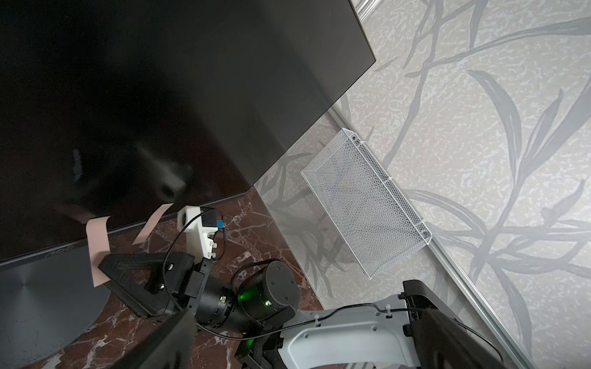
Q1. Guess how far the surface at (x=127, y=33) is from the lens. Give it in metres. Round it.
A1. That's 0.13 m.

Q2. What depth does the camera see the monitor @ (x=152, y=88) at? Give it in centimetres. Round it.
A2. 17 cm or so.

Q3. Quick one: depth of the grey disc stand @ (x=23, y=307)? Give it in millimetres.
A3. The camera is 336 mm from the grey disc stand @ (x=23, y=307).

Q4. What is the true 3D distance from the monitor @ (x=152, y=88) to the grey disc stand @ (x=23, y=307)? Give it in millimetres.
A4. They're about 381 mm apart.

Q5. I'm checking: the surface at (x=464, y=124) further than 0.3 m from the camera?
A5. Yep.

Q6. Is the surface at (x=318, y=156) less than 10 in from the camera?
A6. Nope.

